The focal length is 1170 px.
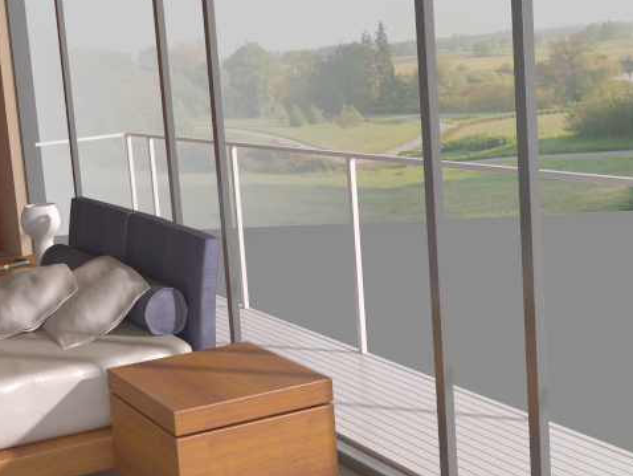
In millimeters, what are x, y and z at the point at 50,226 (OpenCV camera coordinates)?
(-1388, -63, 6045)

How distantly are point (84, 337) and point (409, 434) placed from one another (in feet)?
4.42

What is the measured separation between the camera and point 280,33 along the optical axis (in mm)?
24607

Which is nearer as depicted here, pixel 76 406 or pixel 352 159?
pixel 76 406

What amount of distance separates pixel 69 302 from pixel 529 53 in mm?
2190

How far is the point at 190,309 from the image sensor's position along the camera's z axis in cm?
456

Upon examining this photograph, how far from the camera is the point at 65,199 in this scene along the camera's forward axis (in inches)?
1028

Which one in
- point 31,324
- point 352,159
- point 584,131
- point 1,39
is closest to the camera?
point 31,324

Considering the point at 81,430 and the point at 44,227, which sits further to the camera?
the point at 44,227

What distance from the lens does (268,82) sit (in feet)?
81.5

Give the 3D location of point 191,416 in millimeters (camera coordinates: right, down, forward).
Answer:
(-387, 553, 3611)

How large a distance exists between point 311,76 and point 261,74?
1.07 meters

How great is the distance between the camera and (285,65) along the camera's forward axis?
24.7 m

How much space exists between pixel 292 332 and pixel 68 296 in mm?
1960

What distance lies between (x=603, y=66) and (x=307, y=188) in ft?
20.8

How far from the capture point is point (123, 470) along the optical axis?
411cm

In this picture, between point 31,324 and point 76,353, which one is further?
point 31,324

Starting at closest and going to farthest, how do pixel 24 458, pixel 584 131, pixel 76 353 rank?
pixel 24 458 → pixel 76 353 → pixel 584 131

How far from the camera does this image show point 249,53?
81.3 feet

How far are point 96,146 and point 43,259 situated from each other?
20.5 metres

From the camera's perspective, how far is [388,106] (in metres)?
24.5

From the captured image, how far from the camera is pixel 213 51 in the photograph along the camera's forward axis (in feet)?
17.2

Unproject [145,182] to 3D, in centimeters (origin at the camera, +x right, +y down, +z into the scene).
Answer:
(-378, -123, 2571)
